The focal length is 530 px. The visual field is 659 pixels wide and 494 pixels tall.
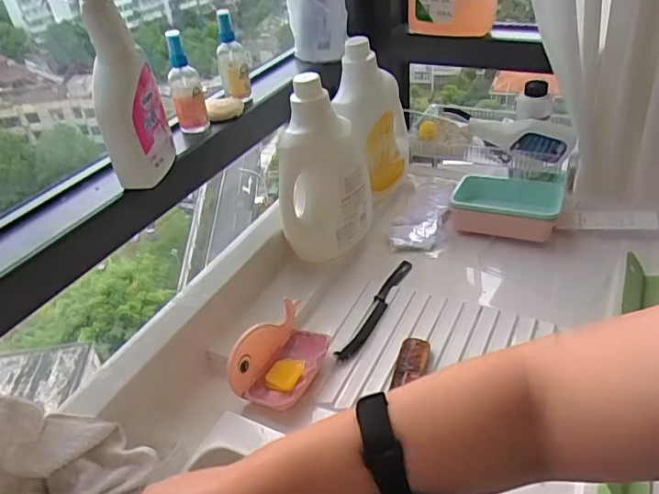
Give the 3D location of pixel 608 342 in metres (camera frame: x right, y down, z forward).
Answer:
(0.171, 0.059, 0.327)

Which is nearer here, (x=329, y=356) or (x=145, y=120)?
(x=145, y=120)

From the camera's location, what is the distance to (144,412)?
658mm

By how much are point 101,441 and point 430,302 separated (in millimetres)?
457

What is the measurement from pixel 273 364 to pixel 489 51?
69.0cm

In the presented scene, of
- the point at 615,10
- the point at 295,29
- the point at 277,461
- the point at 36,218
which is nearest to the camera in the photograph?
the point at 277,461

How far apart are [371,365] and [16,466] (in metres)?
0.41

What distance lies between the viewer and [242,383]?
68.5 centimetres

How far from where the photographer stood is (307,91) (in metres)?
0.74

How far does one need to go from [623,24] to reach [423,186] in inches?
15.78

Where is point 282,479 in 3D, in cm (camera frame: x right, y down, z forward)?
(-3.4, 16.7, 38.3)

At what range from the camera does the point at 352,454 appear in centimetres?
37.9

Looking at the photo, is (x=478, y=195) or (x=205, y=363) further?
(x=478, y=195)

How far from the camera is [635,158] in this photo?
2.934ft

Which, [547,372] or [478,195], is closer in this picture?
[547,372]

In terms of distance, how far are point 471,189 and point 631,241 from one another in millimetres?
263

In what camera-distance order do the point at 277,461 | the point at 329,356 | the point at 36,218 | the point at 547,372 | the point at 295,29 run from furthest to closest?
the point at 295,29
the point at 329,356
the point at 36,218
the point at 277,461
the point at 547,372

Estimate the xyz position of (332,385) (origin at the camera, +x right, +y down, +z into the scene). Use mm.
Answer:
(4, 180, 692)

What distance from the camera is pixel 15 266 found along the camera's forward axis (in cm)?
55.6

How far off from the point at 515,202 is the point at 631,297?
0.29 m

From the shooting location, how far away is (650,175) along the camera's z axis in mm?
888

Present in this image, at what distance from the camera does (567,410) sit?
1.070 feet

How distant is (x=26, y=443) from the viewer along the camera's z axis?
505 mm
